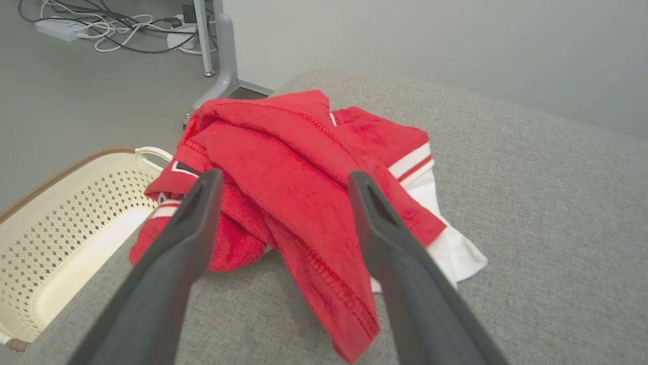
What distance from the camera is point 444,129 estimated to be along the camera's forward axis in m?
0.305

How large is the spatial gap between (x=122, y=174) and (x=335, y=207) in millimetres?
537

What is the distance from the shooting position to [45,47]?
3.141 feet

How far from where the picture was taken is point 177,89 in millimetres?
874

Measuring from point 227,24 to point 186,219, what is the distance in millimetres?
753

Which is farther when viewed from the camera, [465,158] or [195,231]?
[465,158]

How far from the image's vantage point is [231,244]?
182 mm

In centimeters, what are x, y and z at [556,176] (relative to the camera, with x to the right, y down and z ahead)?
(18.3, -0.5, 27.2)

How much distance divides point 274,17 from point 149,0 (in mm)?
883

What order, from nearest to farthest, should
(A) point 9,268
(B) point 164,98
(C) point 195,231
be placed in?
(C) point 195,231
(A) point 9,268
(B) point 164,98

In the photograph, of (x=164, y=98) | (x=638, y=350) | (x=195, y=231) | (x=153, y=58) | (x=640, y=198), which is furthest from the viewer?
(x=153, y=58)

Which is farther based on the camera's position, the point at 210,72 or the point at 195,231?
the point at 210,72

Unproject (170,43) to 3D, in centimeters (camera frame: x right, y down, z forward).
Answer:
(-50.9, -46.1, 101.6)

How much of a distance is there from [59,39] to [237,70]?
737mm

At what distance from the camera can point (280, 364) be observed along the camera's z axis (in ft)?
0.545

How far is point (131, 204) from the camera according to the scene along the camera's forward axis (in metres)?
0.578

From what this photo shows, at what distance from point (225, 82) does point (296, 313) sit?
2.427 feet

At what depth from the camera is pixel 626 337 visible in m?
0.186

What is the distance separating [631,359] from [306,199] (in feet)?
0.608

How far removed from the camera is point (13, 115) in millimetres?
752

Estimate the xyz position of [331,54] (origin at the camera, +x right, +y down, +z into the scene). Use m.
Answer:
(0.015, -0.268, 0.678)

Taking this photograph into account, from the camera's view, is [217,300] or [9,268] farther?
[9,268]

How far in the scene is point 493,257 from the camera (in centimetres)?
21.3
